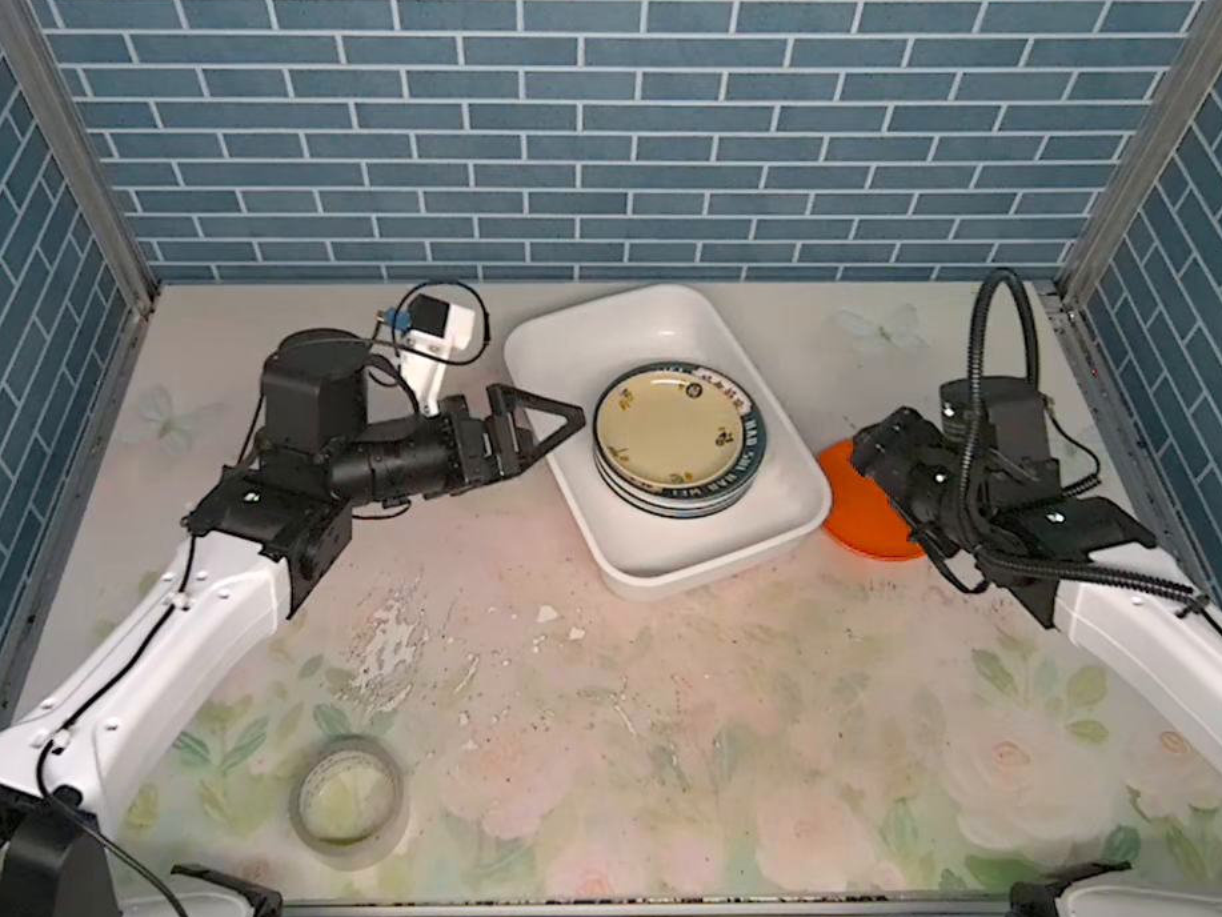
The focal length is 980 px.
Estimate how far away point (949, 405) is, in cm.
67.7
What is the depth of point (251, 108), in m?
1.088
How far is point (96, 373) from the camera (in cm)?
119.8
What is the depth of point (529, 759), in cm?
86.6
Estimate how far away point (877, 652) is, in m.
0.934
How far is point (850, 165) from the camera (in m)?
1.147
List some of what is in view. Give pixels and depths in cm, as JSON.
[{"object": "clear tape roll", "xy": [349, 797], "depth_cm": 84.7}]
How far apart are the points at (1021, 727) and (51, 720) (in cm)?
79.6
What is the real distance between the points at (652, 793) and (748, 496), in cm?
31.3
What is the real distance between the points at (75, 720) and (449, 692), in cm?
48.7
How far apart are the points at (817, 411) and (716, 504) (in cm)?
20.0
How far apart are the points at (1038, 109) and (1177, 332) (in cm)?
29.0
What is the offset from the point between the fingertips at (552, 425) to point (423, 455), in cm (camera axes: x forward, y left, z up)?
-7.6, 8.9, -1.7
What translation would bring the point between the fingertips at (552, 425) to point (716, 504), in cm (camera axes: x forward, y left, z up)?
23.5, -16.3, -9.3
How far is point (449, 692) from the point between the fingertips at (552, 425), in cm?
31.0
